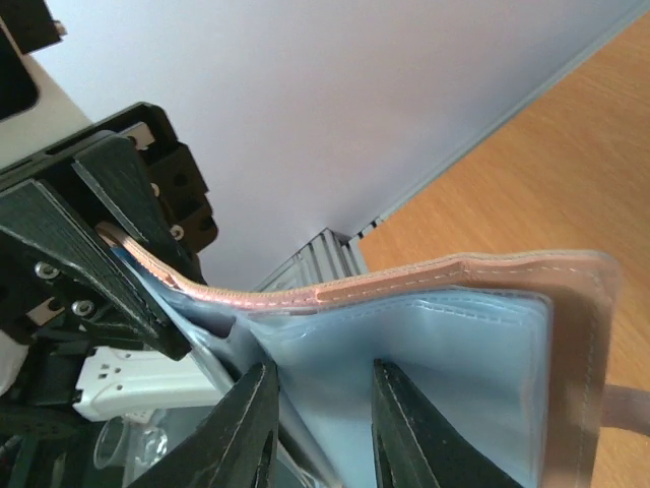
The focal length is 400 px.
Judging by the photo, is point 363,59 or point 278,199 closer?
point 363,59

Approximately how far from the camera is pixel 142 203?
13.1 cm

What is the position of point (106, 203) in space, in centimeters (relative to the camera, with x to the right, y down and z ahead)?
(-7.1, -1.2, 13.1)

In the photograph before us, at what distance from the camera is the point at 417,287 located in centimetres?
8.0

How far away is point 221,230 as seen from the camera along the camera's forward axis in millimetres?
669

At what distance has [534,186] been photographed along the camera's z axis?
0.491 meters

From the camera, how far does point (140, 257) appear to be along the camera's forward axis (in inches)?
4.40

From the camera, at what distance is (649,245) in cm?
37.6

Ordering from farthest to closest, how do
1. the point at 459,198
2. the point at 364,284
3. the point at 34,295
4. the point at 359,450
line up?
the point at 459,198 > the point at 34,295 > the point at 359,450 > the point at 364,284

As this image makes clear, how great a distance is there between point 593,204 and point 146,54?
0.543 meters

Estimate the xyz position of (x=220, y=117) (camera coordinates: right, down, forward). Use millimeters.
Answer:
(-140, -171, 550)

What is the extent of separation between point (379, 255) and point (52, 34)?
520mm

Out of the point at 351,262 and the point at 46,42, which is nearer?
the point at 46,42

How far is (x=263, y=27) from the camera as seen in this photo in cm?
49.1

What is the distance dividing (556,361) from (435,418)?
4.1cm

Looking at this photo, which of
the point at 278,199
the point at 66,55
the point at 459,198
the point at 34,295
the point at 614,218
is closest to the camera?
the point at 34,295

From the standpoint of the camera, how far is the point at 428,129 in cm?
63.1

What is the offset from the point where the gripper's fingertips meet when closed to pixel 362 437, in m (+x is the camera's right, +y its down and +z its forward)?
(0.010, 0.019, 0.012)

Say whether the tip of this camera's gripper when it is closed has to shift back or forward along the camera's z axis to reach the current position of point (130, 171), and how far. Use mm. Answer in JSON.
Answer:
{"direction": "forward", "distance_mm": 42}

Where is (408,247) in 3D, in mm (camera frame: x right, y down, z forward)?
(125, 9, 578)

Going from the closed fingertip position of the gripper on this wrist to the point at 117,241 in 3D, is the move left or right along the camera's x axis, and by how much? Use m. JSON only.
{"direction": "left", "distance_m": 0.064}

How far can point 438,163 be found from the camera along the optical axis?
26.49 inches

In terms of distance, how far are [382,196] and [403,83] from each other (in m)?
0.194

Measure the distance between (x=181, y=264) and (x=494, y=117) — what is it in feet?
2.116

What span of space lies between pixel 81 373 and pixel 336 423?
389 mm

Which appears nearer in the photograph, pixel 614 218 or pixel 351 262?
pixel 614 218

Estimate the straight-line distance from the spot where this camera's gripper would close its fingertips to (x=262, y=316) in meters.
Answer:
0.023
